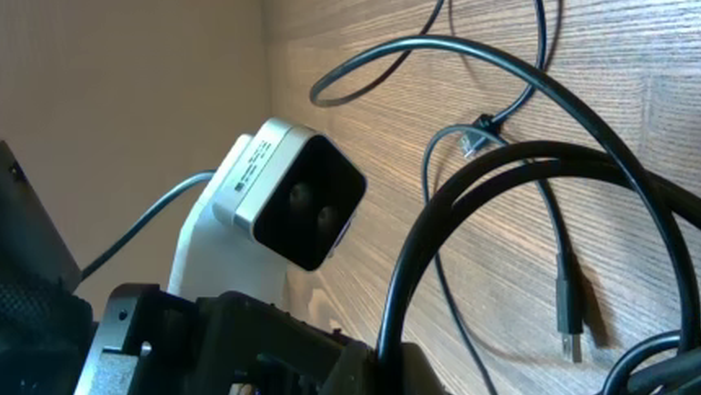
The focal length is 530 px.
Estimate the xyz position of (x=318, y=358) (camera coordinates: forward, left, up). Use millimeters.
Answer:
(134, 8, -40)

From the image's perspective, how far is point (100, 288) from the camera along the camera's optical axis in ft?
2.405

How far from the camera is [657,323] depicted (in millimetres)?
204

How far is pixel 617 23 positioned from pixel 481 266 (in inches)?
6.54

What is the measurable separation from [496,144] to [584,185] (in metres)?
0.064

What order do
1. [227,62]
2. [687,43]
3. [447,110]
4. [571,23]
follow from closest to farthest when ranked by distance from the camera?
[687,43] < [571,23] < [447,110] < [227,62]

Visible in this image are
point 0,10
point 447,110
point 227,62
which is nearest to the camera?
point 447,110

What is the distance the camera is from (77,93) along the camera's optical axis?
66.7 cm

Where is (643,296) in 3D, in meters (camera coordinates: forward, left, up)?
(0.208, -0.119, -0.040)

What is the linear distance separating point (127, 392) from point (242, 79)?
645 millimetres

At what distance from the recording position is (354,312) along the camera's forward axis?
0.565 m

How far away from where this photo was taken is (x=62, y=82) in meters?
0.659

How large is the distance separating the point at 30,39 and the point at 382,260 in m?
0.501

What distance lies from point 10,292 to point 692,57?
0.788ft

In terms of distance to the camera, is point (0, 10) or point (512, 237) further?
point (0, 10)

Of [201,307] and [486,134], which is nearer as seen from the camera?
[201,307]

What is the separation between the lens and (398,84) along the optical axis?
0.379 metres

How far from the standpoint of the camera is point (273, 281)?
19.0 cm

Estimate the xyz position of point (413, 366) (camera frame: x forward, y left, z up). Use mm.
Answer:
(81, -10, -26)

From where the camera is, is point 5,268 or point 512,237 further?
point 512,237

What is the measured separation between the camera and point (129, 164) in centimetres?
71.0

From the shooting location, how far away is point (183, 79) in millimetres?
710

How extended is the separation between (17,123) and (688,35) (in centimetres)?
70.7
